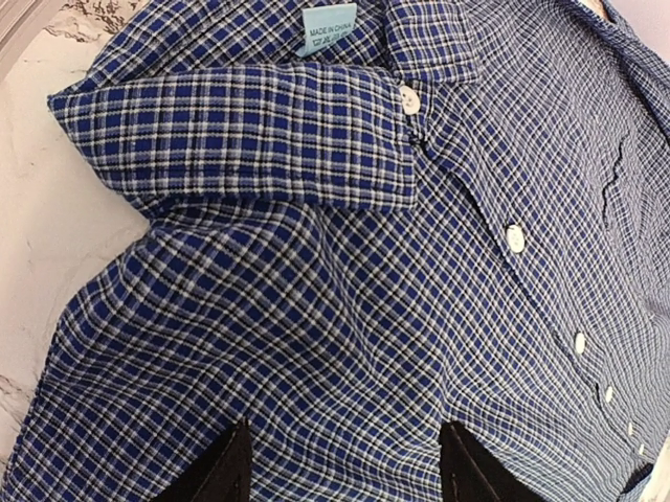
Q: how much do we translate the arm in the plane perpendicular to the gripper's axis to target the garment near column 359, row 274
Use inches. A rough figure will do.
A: right by 0, then up by 1
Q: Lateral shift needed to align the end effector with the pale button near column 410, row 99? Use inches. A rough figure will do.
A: right by 1
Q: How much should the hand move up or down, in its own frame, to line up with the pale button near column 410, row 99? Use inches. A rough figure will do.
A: up by 4
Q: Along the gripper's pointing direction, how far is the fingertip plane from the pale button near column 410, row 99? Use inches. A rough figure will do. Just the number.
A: 4
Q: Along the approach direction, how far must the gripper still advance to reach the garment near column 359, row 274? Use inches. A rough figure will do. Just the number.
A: 2
